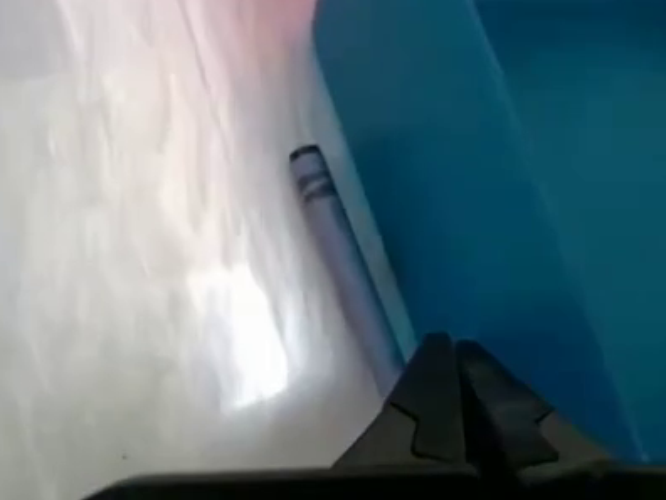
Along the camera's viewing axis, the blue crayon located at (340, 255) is 13.2 cm out.
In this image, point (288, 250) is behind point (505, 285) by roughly 3.5 cm.
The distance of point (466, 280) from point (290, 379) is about 4.6 cm.
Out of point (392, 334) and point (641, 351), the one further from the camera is point (641, 351).
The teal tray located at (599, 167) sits 17.7 cm from the camera.
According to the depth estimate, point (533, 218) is 8.7 cm from the camera.
